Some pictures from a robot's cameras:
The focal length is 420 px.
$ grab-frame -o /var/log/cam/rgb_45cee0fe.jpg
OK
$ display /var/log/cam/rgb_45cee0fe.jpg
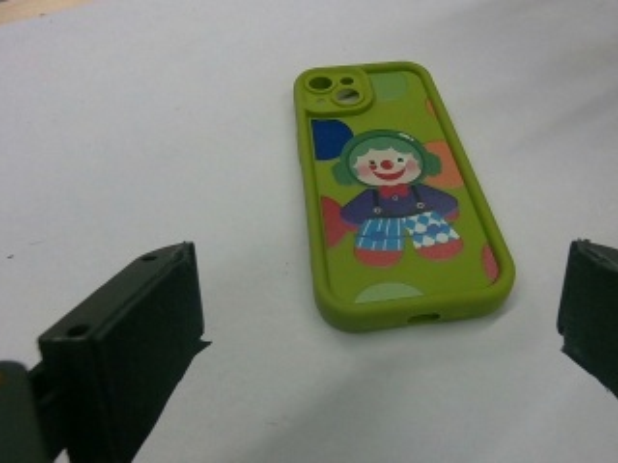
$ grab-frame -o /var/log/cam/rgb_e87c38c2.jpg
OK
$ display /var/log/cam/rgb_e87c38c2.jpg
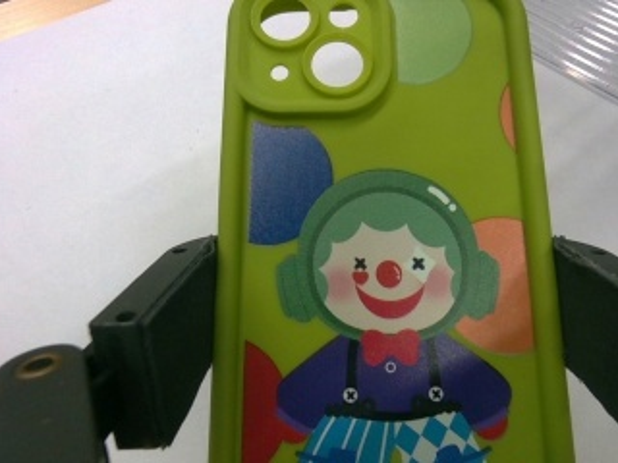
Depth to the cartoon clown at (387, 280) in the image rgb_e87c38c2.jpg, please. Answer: ~3.3 in
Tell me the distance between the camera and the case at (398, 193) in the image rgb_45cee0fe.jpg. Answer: ~7.0 in
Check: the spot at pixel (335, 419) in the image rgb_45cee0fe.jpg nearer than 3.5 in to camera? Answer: No
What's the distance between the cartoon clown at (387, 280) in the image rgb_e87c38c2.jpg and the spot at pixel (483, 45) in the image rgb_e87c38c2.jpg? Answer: ~2.3 in
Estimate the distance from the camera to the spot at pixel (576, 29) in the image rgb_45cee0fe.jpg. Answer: ~10.7 in
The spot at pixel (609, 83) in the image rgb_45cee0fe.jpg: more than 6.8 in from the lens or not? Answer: Yes
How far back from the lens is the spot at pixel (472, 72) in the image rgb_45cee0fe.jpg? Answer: ~9.8 in
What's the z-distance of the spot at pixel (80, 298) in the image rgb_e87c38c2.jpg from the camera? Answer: ~7.3 in
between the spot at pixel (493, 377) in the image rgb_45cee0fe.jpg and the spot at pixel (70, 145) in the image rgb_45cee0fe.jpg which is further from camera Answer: The spot at pixel (70, 145) in the image rgb_45cee0fe.jpg
